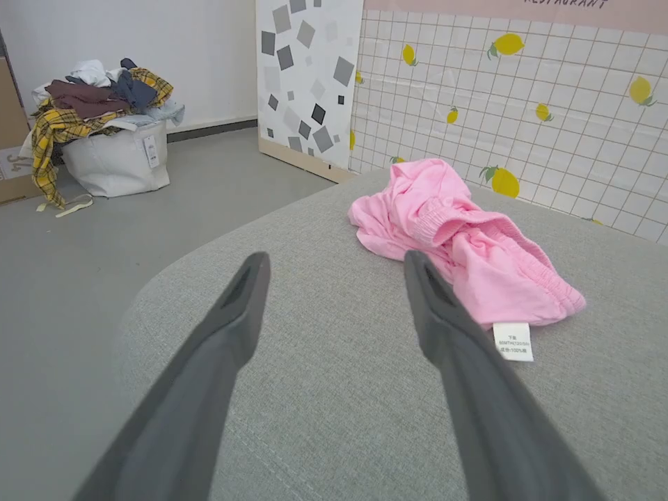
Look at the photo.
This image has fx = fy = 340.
Q1. Compare the depth of the spot at x=401, y=335 and the spot at x=467, y=96; which is closer to the camera?
A1. spot at x=401, y=335

Q2. Find the depth of the spot at x=12, y=432. Use cm. A rough figure will do. Just the number.
A2. 53

Q3. How far is the spot at x=183, y=55 from me, looking through this camera (cm)? A rough figure will do. Just the number.
A3. 148

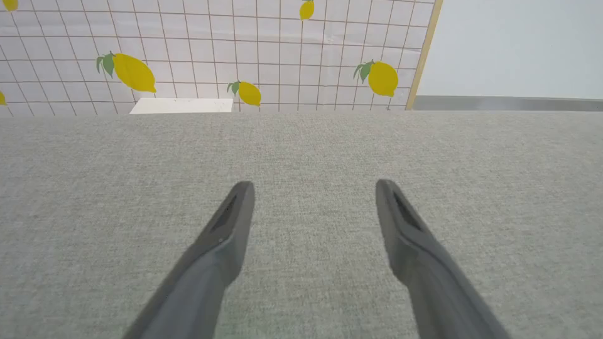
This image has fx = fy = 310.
Q4. Compare the depth of the spot at x=254, y=267 and the spot at x=323, y=1; which is closer to the camera?
A4. spot at x=254, y=267

Q5. Find the depth of the lemon-patterned backdrop at x=203, y=36. Use cm. A rough figure will do. Just the number.
A5. 63

Q6. How far is the spot at x=363, y=129 from me, looking through this camera (cm)? A rough figure will do. Just the number.
A6. 24

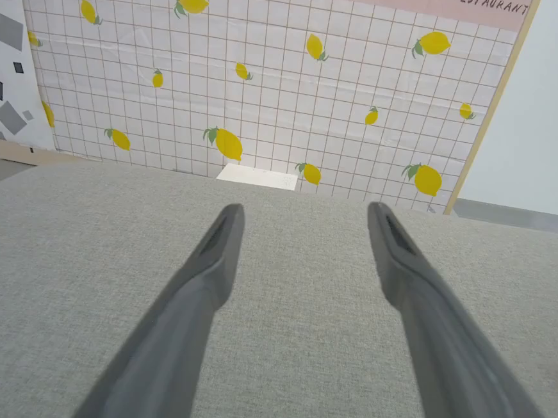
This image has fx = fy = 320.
Q7. Compare the depth of the spot at x=232, y=360 and the spot at x=394, y=27; which is closer to the camera?
A7. spot at x=232, y=360

Q8. Find the depth of the tiled wall panel at x=268, y=68. Use cm. A rough figure will do. Just the number.
A8. 75

Q9. How far is the spot at x=111, y=17 from me, looking through this camera (cm)? A rough figure will do. Just the number.
A9. 74

